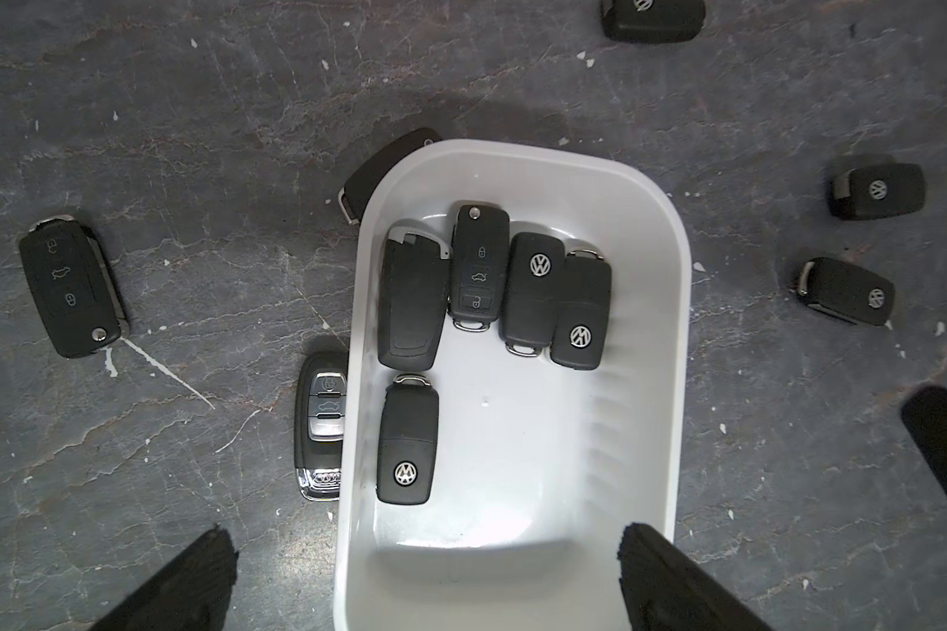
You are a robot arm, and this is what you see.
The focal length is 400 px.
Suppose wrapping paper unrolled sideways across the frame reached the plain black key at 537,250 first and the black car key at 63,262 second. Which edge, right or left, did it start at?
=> right
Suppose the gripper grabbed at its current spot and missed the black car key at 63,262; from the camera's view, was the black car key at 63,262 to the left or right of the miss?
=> left
